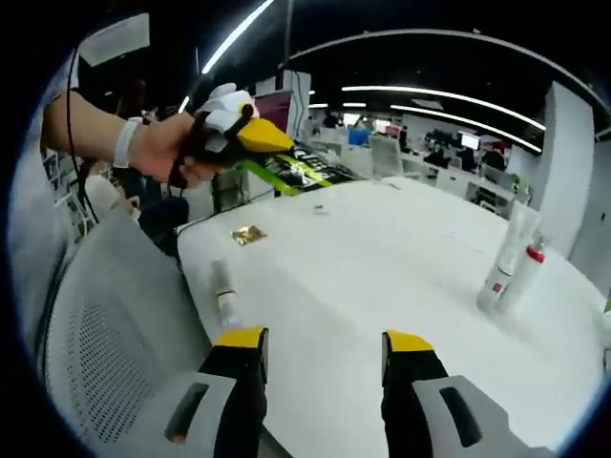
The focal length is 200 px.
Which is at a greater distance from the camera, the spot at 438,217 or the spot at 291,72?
spot at 291,72
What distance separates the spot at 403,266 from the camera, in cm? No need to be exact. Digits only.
35
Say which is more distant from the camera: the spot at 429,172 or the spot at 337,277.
spot at 429,172
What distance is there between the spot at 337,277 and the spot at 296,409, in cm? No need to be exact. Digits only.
21
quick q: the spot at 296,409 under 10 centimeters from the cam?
no
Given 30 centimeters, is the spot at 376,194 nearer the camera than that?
no
